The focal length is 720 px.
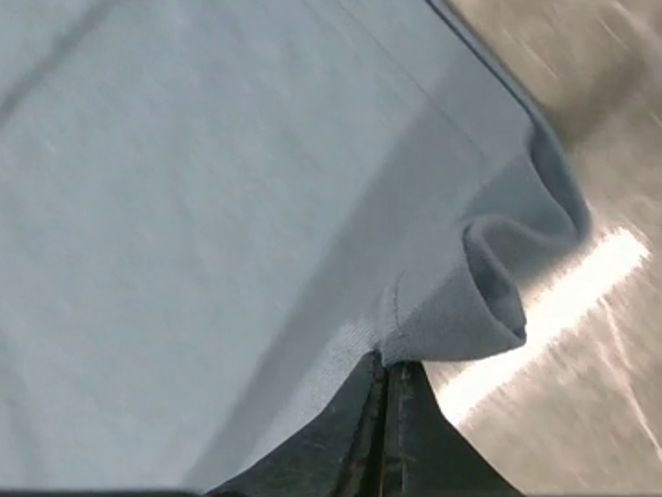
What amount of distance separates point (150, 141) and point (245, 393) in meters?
0.093

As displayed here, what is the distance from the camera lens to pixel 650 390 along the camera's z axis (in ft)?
0.661

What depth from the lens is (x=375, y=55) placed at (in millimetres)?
192

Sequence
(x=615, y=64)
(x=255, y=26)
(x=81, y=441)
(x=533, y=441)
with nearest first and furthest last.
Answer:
(x=615, y=64), (x=255, y=26), (x=533, y=441), (x=81, y=441)

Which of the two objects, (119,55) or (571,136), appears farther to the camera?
(119,55)

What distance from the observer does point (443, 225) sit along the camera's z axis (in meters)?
0.204

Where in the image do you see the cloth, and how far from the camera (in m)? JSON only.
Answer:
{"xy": [92, 174], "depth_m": 0.244}

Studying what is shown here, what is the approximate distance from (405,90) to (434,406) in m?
0.107

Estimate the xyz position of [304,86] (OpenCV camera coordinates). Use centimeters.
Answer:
(-0.7, -4.5, 20.3)

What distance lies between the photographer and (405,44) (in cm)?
18.8

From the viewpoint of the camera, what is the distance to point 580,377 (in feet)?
0.684

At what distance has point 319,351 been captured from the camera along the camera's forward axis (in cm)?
24.1

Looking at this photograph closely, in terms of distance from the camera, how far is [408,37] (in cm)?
18.7

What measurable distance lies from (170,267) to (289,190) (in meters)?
0.055

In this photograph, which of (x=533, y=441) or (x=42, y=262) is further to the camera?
(x=42, y=262)

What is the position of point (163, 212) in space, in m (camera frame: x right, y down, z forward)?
(-0.053, -0.011, 0.239)

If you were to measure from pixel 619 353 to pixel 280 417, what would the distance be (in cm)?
12.1

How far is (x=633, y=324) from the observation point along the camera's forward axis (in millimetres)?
195
